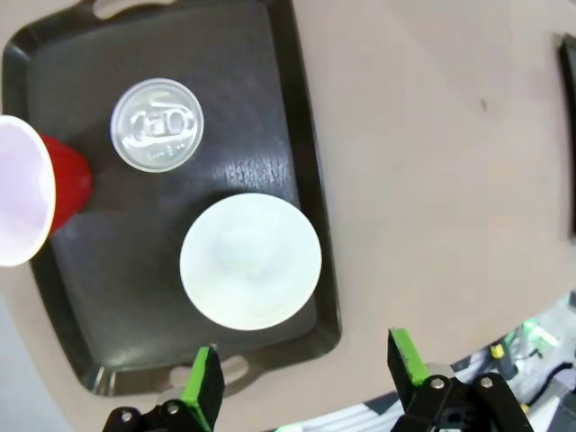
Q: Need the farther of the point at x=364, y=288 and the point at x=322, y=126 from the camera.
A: point at x=364, y=288
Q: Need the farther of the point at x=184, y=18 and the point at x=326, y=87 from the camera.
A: point at x=326, y=87
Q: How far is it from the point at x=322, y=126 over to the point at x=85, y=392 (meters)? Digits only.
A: 0.382
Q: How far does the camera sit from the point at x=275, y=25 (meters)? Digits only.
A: 0.276
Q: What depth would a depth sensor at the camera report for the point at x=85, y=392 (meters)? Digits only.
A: 0.281
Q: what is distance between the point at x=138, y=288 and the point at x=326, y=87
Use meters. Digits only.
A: 0.265
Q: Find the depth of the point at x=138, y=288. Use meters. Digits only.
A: 0.281
